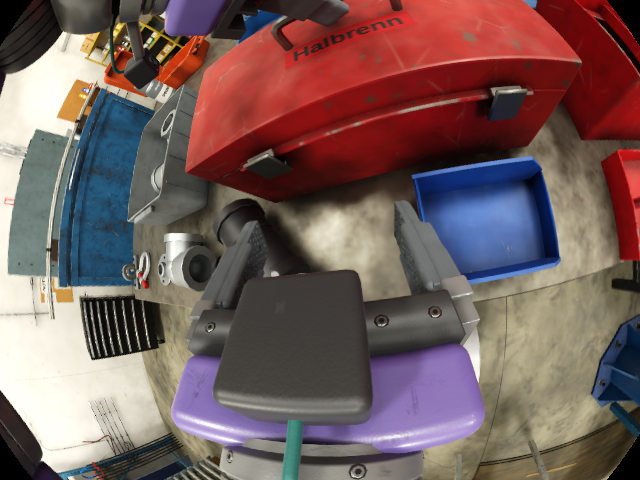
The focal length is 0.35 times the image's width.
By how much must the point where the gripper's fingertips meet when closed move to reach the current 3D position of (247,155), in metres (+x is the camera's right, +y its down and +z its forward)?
(-0.076, -0.073, 0.044)

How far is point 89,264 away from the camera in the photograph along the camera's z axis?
640mm

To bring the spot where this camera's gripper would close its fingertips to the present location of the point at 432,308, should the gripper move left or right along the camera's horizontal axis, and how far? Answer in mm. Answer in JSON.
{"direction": "right", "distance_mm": 31}

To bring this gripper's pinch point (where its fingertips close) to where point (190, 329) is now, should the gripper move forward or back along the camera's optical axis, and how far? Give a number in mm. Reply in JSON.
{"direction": "back", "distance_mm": 73}

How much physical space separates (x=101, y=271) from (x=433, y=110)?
1.271 meters

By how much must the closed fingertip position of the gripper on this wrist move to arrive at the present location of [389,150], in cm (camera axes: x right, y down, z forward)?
(7.0, -8.8, 6.5)

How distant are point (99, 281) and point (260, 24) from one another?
1.212 meters

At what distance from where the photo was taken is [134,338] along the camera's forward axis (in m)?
1.736

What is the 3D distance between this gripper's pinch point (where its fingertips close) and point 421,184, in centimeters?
12.7

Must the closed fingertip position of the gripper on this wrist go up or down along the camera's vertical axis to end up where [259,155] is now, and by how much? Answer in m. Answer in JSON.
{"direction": "up", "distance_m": 0.070}

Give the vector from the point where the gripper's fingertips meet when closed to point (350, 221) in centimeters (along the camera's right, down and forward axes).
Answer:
(3.6, -1.6, 14.5)

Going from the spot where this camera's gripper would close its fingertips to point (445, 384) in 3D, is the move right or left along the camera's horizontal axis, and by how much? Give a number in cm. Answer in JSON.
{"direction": "right", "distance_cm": 2.7}

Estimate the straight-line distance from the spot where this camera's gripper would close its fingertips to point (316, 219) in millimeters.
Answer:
170

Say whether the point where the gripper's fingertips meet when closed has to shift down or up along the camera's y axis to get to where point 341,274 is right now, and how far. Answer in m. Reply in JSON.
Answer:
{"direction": "down", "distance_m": 0.018}

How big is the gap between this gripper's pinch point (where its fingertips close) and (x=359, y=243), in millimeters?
146

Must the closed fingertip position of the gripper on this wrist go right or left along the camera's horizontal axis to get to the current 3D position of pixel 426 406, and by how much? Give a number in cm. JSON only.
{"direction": "right", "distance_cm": 2.1}

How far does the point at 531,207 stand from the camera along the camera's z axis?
19.1 cm

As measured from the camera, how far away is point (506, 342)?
79.1 centimetres

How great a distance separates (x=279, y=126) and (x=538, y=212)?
31.2 centimetres

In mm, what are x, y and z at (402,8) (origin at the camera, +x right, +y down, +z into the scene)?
(72, -201, 111)
